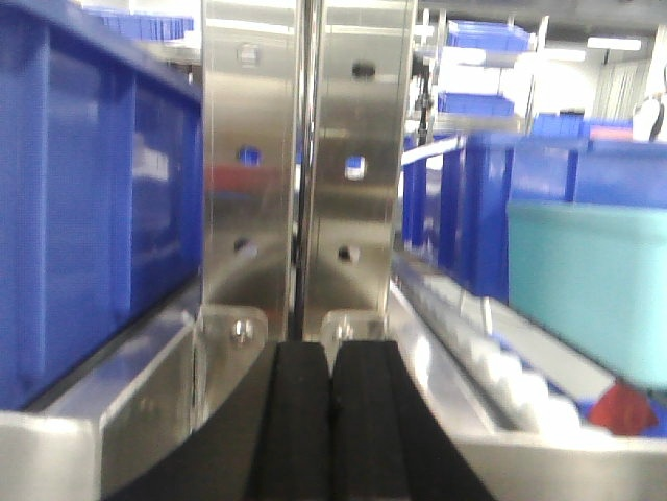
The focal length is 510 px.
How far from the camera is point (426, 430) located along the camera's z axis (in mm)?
79

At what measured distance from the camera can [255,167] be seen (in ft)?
0.863

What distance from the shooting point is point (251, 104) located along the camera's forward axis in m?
0.256

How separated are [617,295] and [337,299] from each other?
0.693 feet

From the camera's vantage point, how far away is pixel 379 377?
93mm

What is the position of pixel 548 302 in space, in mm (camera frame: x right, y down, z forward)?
(202, 66, 463)

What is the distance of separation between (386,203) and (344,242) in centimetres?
3.1

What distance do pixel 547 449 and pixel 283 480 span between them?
183mm

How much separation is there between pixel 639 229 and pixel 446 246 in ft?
1.041

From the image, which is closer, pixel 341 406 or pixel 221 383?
pixel 341 406

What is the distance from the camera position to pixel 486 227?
538 mm

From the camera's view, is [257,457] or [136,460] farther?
[136,460]

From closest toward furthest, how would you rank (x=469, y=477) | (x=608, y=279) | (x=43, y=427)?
(x=469, y=477), (x=43, y=427), (x=608, y=279)

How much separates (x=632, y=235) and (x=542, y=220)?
12.7 cm

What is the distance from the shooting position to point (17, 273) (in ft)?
0.715

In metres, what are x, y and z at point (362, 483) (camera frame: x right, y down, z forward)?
(0.005, 0.033, 0.066)

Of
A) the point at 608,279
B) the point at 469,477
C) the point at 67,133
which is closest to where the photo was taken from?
the point at 469,477

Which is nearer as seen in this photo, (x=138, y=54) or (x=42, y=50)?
(x=42, y=50)

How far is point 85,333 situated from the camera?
27.2 cm

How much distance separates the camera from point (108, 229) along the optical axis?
28.8 cm

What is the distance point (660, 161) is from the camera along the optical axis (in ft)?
1.687

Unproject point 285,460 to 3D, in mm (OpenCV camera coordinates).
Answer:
(-5, 33, 74)

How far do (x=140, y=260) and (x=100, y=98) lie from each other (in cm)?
10.0
